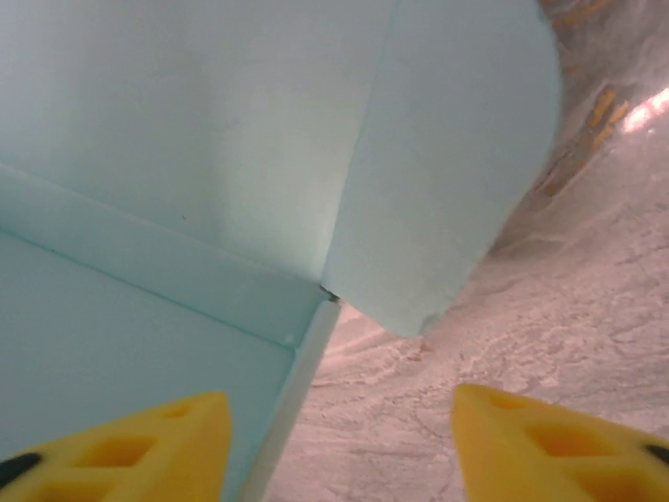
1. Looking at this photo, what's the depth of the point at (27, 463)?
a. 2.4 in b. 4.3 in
a
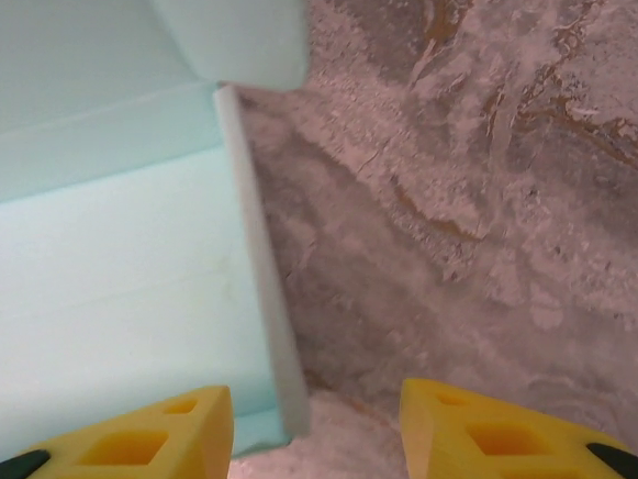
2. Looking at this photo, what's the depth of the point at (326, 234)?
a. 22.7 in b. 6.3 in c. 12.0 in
b
